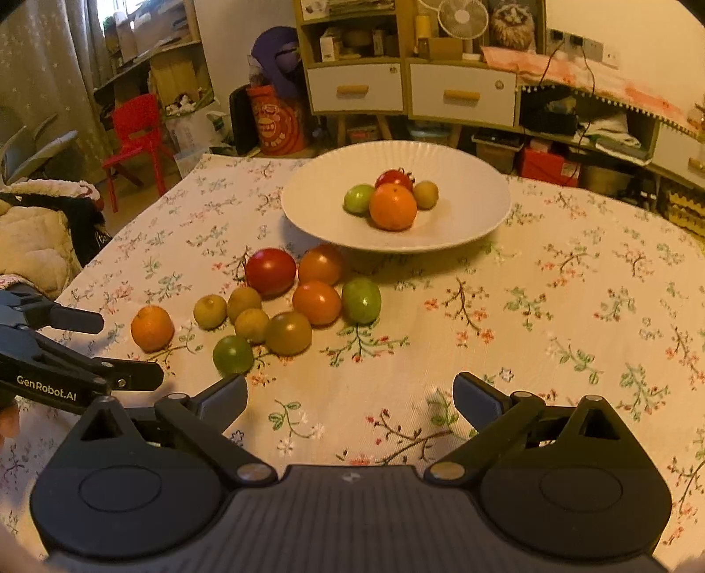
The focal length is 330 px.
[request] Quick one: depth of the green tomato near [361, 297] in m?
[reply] 0.215 m
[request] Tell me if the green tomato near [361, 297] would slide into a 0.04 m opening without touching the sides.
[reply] yes
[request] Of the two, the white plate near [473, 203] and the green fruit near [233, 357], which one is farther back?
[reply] the white plate
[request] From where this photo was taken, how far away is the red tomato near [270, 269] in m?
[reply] 0.241 m
